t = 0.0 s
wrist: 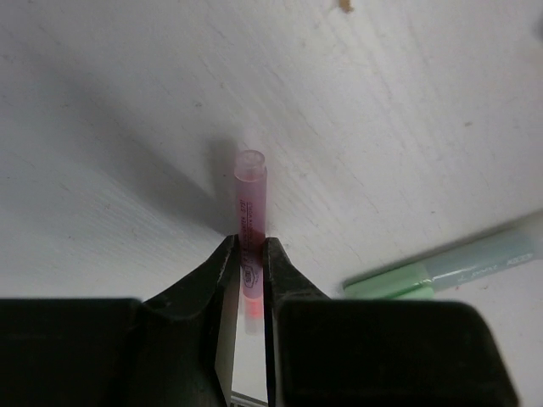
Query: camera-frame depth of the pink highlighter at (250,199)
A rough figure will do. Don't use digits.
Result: five inches
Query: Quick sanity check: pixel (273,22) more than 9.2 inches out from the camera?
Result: nope
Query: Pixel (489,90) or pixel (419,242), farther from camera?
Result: pixel (419,242)
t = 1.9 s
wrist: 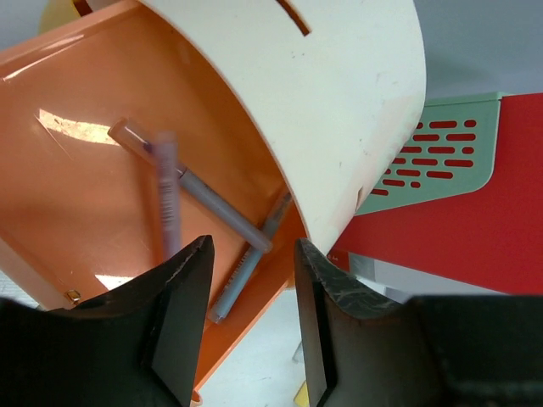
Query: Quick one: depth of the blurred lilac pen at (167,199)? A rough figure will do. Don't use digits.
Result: seven inches
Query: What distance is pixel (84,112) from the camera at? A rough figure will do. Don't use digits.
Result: six inches
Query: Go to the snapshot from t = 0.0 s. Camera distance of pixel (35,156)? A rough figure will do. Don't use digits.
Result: five inches
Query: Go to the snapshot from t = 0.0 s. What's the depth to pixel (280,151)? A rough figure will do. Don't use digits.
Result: five inches
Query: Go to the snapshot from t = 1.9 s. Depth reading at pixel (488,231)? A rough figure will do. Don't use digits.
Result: thirteen inches
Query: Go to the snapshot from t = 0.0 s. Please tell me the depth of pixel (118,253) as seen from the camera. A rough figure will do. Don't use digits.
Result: six inches
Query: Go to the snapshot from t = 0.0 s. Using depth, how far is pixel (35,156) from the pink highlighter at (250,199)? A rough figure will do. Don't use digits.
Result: three inches
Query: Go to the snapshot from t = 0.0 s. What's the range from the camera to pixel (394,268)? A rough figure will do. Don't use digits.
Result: seven inches
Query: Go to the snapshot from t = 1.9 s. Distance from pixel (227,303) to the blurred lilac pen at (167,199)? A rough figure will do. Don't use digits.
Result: three inches
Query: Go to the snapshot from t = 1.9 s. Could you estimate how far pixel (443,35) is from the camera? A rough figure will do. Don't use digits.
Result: seventeen inches
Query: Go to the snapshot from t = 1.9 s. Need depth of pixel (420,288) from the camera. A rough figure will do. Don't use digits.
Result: sixteen inches
